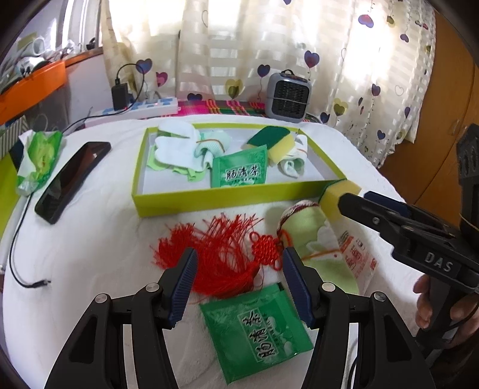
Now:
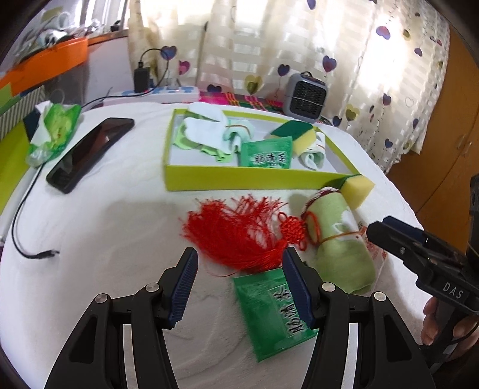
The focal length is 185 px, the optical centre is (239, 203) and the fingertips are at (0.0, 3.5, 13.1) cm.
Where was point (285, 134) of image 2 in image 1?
[261, 143]
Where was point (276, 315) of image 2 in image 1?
[245, 340]
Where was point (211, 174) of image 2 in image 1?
[180, 198]
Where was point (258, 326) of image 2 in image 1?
[227, 350]
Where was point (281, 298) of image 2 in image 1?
[250, 323]
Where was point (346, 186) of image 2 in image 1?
[327, 196]
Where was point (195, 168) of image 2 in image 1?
[163, 195]
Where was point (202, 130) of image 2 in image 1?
[172, 150]
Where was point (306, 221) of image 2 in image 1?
[281, 239]
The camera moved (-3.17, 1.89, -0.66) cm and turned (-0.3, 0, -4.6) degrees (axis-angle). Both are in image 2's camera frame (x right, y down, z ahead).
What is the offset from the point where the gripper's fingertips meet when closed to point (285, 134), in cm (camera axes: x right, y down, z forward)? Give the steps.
In image 1: (261, 143)
Lens distortion: too large to triangulate
Estimated depth ≈ 25.3 cm
Right of the camera ≈ 6.9 cm
Down from the camera ≈ -10.1 cm
Offset = (right, down, depth) - fingertips = (6.9, -10.1, 25.3) - (0.0, 3.5, 13.1) = (6.9, -13.6, 12.2) cm
Between the fingers? no
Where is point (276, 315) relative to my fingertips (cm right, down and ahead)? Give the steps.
In image 1: (245, 340)
Lens distortion: too large to triangulate
Estimated depth ≈ 11.8 cm
Right of the camera ≈ 2.8 cm
Down from the camera ≈ 8.4 cm
Offset = (right, down, depth) - fingertips = (2.8, 8.4, 11.8) - (0.0, 3.5, 13.1) = (2.8, 4.9, -1.3) cm
Between the fingers? no
